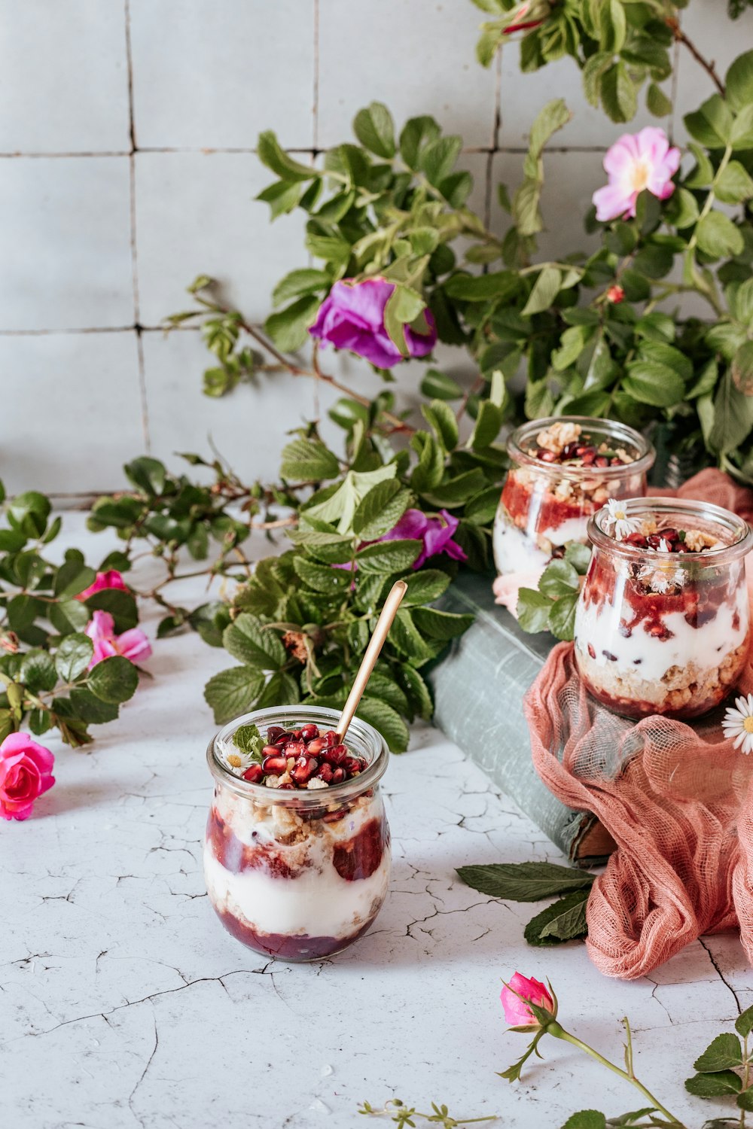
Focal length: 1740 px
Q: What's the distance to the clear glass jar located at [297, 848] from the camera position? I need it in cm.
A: 66.9 cm
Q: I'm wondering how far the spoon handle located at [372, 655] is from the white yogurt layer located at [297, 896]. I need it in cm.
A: 10.0 cm
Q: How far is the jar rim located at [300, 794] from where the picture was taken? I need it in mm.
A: 664 mm
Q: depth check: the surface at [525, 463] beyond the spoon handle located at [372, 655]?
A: Yes
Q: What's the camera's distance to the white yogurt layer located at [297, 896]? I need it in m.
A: 0.672 m
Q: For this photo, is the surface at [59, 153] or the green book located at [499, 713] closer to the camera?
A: The green book located at [499, 713]
